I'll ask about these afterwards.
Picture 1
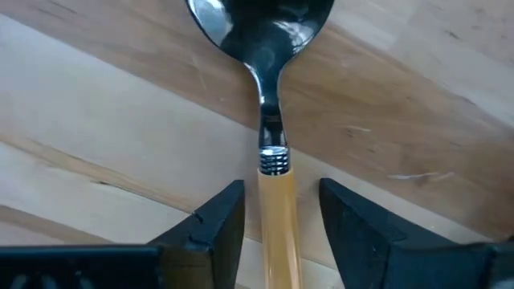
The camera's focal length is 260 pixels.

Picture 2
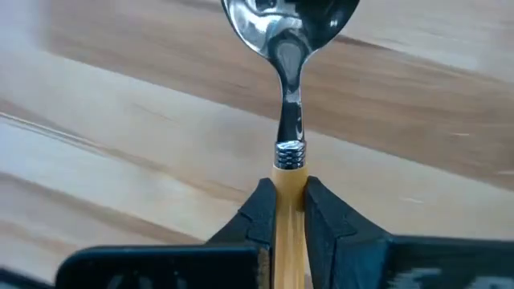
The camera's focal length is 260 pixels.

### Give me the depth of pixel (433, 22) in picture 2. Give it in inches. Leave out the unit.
4.1

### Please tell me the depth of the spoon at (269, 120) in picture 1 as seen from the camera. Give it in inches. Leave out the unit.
3.5

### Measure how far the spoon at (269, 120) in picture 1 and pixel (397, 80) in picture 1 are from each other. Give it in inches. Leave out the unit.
1.8

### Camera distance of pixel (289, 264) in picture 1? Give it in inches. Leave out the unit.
4.6

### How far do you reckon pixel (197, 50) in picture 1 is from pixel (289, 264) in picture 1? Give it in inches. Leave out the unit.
3.8

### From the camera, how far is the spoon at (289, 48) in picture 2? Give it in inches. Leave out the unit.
3.4

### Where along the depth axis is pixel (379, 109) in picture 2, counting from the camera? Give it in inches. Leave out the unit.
4.8

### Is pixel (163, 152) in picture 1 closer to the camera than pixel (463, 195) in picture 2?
Yes

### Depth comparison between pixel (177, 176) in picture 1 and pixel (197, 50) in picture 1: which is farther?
pixel (177, 176) in picture 1

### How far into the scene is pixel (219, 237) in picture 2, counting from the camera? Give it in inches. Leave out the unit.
2.4

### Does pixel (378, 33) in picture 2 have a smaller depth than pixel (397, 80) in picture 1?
No

